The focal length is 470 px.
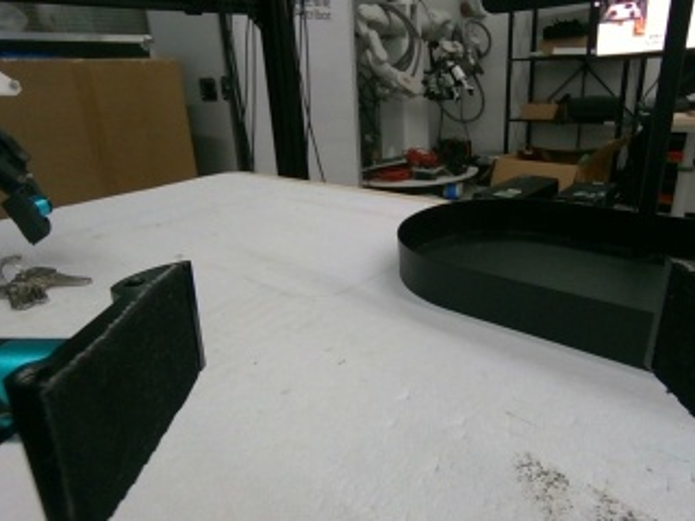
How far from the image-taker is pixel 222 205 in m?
0.57

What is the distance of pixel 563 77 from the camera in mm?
2950

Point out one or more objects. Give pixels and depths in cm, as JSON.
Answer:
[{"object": "keys", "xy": [33, 285], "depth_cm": 35.8}]

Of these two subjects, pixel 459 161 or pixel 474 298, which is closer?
pixel 474 298

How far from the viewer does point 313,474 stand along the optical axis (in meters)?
0.17

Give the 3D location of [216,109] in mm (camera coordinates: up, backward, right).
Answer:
(745, -2360, -643)

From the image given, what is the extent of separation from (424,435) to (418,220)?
21.2 centimetres

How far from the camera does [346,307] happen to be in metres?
0.29

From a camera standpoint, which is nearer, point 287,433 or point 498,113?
point 287,433

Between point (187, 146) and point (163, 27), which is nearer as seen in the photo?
point (187, 146)

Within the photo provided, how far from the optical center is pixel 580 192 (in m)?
1.73

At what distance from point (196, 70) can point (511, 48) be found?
2035mm

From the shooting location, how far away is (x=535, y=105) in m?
2.85

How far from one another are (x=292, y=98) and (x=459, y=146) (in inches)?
83.98

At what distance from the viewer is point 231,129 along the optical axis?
2323 mm

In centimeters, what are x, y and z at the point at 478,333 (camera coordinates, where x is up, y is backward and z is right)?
(-3.9, -25.0, 7.1)

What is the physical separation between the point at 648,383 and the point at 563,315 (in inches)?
1.84

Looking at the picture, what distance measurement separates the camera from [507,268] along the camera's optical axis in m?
0.33
